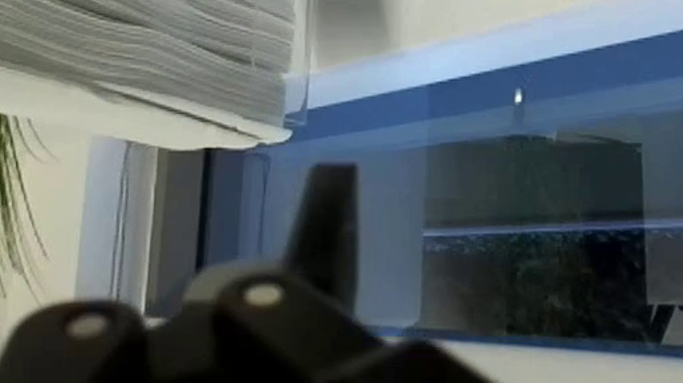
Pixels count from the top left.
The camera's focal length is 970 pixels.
Tell me by how much the spot at pixel (16, 162) is farther from the camera than the spot at pixel (296, 1). Answer in mm. Roughly is fine. Reply in plain English.
=> In this image, the spot at pixel (16, 162) is behind the spot at pixel (296, 1) by roughly 267 mm.
how far away is the spot at pixel (222, 100) from the camera in this shot
Answer in mm. Roughly is fine. Reply in plain English.
=> Seen from the camera, the spot at pixel (222, 100) lies at a depth of 578 mm.
Need to know the nearer one: the spot at pixel (191, 37) or the spot at pixel (275, 179). Reply in plain English.
=> Checking the spot at pixel (191, 37) against the spot at pixel (275, 179), the one with less depth is the spot at pixel (191, 37).
From where the camera is, is the spot at pixel (401, 237) the more distant one compared to the spot at pixel (227, 44)? Answer yes or no.
=> yes
Tell me how far it is between the spot at pixel (275, 179) and the spot at pixel (227, 44). Answer in mm. Roughly is fine. Reply in plain English.
=> The actual distance between the spot at pixel (275, 179) and the spot at pixel (227, 44) is close to 744 mm.
For the log: distance between the spot at pixel (16, 162) and the spot at pixel (191, 37), in mm? Roughly is fine. Reply in plain English.
=> Straight-line distance, the spot at pixel (16, 162) to the spot at pixel (191, 37): 397 mm.
Based on this photo, what's the distance between the spot at pixel (222, 100) and the spot at pixel (296, 1), in mm? Roughly is fine. Reply in plain English.
=> The actual distance between the spot at pixel (222, 100) and the spot at pixel (296, 1) is close to 96 mm.
